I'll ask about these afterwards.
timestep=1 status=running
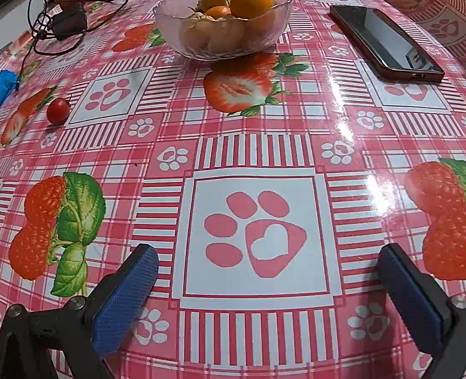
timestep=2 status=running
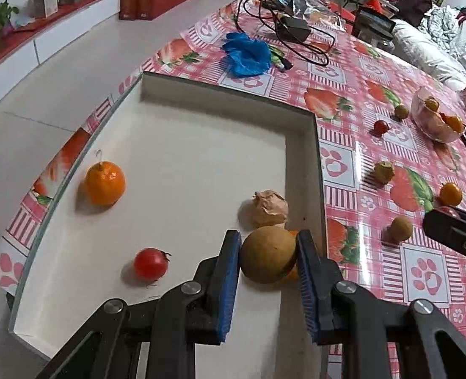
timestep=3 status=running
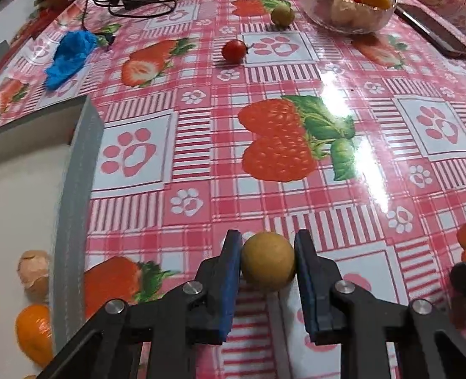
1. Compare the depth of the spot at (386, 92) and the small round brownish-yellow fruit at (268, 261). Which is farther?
The spot at (386, 92)
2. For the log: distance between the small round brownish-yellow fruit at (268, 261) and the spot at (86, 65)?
31.2 centimeters
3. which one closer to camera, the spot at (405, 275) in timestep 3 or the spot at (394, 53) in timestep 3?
The spot at (405, 275) in timestep 3
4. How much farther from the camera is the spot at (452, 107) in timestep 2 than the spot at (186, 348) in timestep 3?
42.7 centimeters
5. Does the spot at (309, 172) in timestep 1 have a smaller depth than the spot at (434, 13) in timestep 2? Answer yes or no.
Yes
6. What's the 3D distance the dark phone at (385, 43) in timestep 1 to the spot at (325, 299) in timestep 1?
23.1 centimeters
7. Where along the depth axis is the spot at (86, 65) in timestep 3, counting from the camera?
26.1 centimeters
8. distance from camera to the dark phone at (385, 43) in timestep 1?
18.8 centimeters
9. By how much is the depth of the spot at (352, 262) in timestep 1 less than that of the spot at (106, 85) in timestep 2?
103.8 centimeters
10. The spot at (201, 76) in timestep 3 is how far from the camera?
21.4 centimeters
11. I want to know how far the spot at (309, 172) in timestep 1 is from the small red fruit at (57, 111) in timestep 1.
20.3 centimeters
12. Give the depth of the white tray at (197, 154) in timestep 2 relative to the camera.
25.4 centimeters
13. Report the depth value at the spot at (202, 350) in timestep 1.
9.4 centimeters
